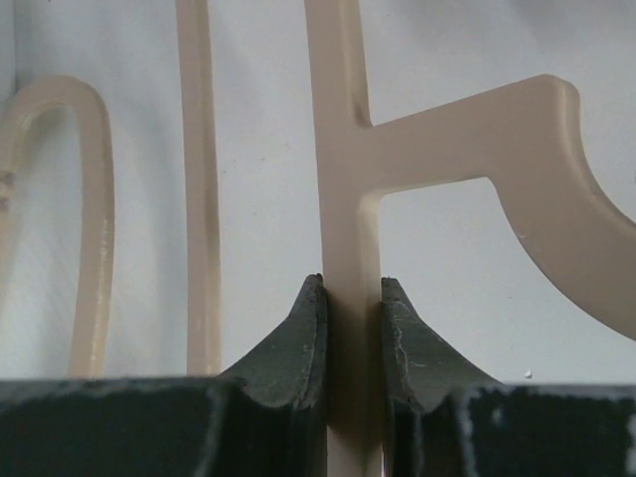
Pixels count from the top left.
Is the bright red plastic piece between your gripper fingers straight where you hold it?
The piece between my fingers is straight there, but it's beige rather than bright red.

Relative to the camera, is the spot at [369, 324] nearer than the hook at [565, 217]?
no

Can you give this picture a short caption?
A robot gripper's view of smooth, curved plastic pieces over a pale surface.

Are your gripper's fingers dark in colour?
Yes, they're black.

